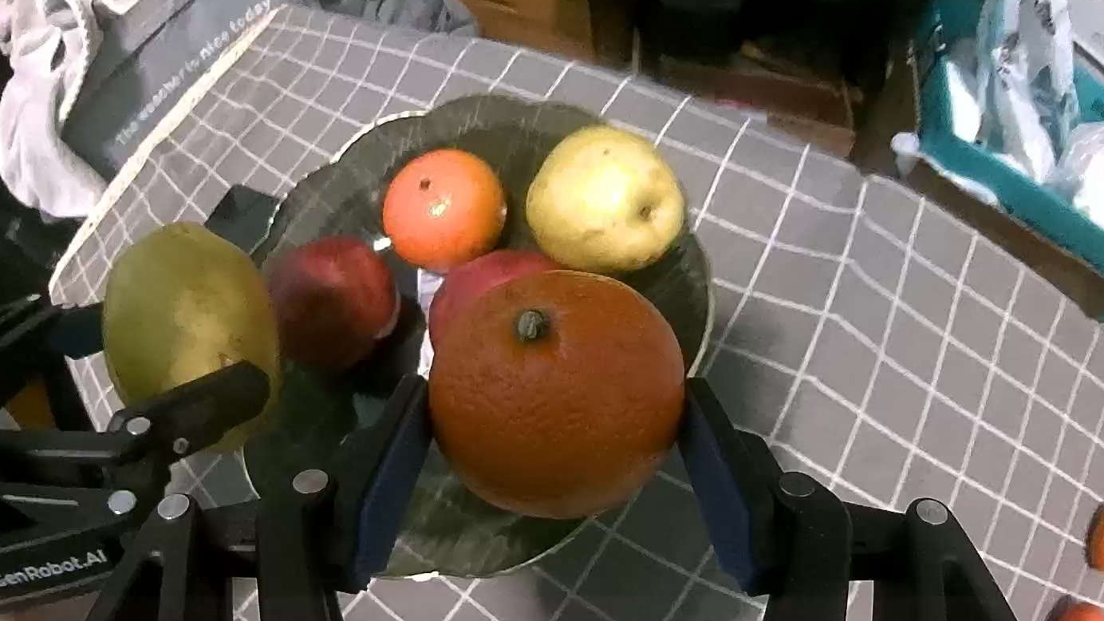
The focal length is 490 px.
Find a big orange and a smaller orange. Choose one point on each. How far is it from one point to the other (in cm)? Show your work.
Big orange: pixel (558, 379), depth ~ 9.3 cm
Smaller orange: pixel (443, 206), depth ~ 23.4 cm
Offset across the image ~ 7.4 cm
Depth offset = 23.4 - 9.3 = 14.1 cm
Total distance = sqrt(offset across the image**2 + depth offset**2) = sqrt(7.4**2 + 14.1**2) = 15.9 cm
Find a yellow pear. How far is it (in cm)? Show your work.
Pixel: (603, 203)
Opposite edges: (541, 168), (675, 240)
Span in pixels = sqrt((675 - 541)**2 + (240 - 168)**2) = 152 px
True span ~ 6.0 cm
Distance from the camera = focal length * true span / span in pixels = 490 * 6.0 / 152 = 19.3 cm
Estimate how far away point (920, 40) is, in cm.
35.8
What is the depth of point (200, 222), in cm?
32.1
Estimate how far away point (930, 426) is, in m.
0.184
